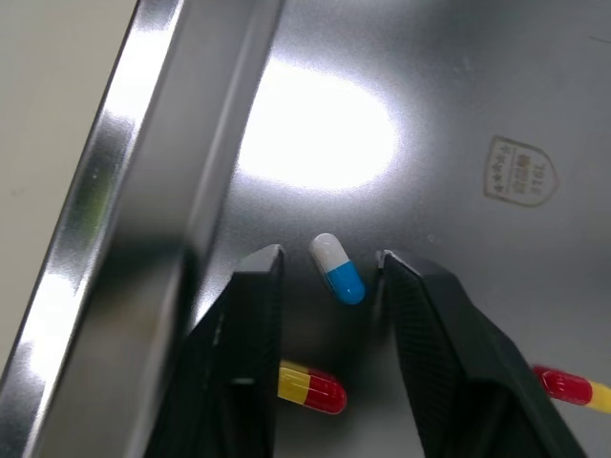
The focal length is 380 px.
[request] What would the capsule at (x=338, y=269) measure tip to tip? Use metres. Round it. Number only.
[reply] 0.02
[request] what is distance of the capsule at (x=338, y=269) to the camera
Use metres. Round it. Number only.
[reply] 0.11
